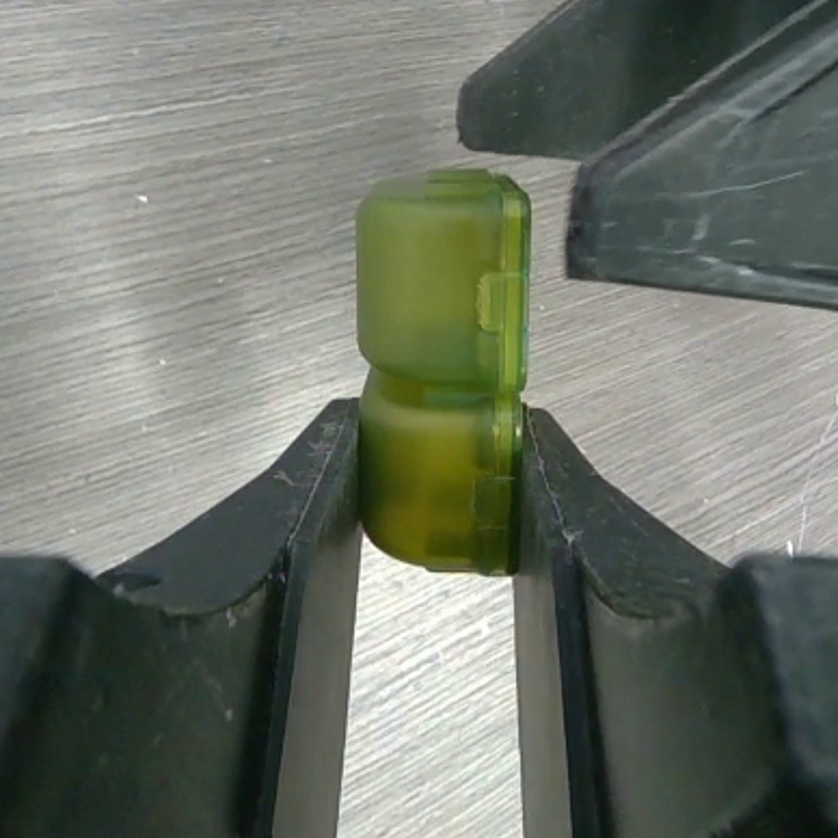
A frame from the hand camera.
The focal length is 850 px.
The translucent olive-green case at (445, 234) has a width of 2.2 cm.
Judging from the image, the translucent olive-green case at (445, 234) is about 5.9 cm long.
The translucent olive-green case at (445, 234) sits 11.2 cm from the camera.
